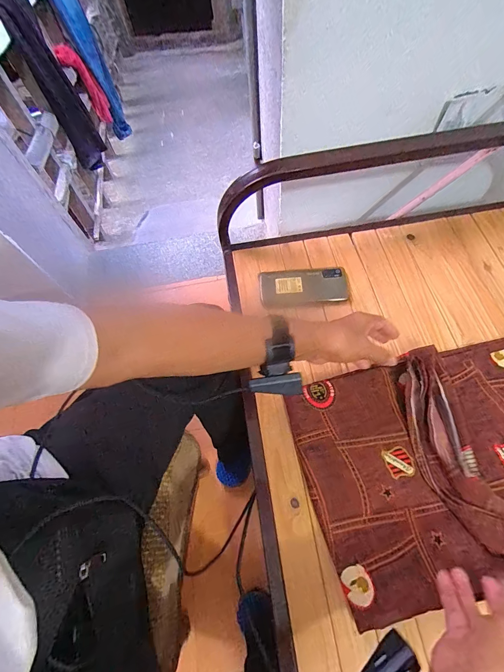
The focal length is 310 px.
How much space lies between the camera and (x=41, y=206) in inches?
35.62

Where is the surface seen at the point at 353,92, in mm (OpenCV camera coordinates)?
(221, -529, 674)

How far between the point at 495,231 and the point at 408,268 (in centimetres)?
20.3

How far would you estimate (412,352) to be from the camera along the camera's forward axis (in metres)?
0.500

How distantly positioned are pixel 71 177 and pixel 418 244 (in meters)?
1.165

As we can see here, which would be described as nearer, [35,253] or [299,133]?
[299,133]

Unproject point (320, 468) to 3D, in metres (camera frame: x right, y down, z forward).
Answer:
(0.096, 0.187, 0.437)

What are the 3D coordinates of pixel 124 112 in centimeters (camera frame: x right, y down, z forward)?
(-69.1, -120.9, 167.7)

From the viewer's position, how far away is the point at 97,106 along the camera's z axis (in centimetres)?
127.2

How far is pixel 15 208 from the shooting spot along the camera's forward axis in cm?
77.8

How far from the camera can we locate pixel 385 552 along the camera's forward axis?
0.394m

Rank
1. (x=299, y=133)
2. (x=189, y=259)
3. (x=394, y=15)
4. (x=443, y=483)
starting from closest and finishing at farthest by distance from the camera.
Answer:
(x=443, y=483) < (x=394, y=15) < (x=299, y=133) < (x=189, y=259)

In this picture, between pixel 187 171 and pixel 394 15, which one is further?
pixel 187 171

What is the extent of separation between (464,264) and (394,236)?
0.456ft

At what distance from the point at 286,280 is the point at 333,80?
43.8cm

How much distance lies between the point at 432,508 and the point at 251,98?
1.129 metres

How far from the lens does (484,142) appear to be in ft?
1.743

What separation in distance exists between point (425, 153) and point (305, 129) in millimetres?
300

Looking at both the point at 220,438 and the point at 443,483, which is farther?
the point at 220,438

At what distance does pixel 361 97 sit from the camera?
68.7 centimetres

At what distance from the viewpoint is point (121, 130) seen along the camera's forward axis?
4.995ft

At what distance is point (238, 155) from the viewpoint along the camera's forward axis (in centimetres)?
155.4

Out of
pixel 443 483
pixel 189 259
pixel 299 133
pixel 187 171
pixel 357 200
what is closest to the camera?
pixel 443 483
